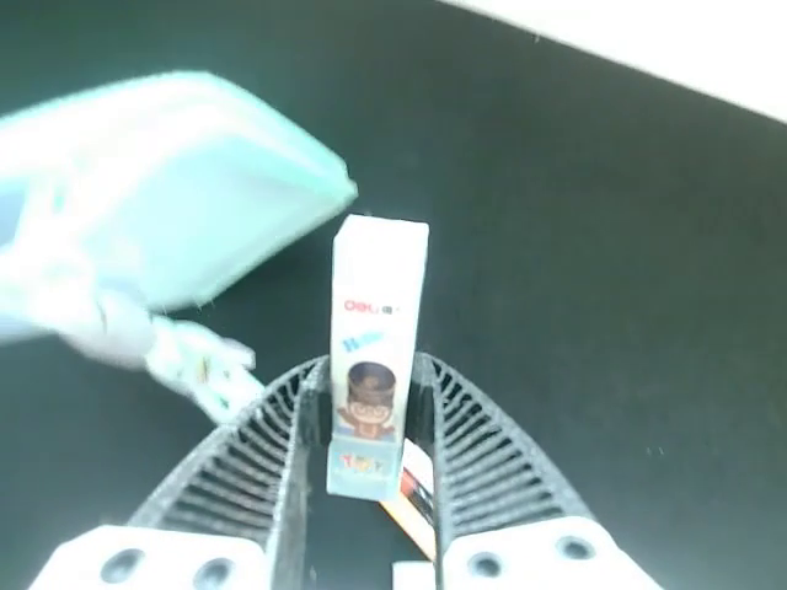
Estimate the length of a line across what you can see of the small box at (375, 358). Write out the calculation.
True span ≈ 1.8 cm
Endpoints: (330, 354), (412, 363)
Span in pixels = √((412 − 330)² + (363 − 354)²) = 82 px
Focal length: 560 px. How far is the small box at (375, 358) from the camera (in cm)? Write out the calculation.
Distance from the camera = focal length × true span / span in pixels = 560 × 1.8 / 82 = 12.3 cm
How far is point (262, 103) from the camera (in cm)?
45.1
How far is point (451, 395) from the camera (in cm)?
12.0
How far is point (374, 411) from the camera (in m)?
0.13
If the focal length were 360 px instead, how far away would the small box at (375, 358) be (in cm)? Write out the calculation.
Distance from the camera = focal length × true span / span in pixels = 360 × 1.8 / 82 = 7.9 cm
